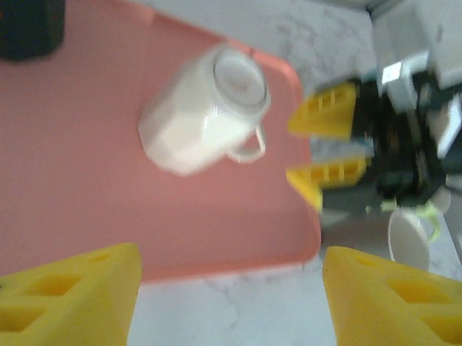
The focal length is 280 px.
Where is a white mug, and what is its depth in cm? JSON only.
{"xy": [206, 112], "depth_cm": 19.1}
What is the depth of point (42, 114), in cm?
22.5
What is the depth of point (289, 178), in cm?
22.6
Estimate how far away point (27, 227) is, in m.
0.203
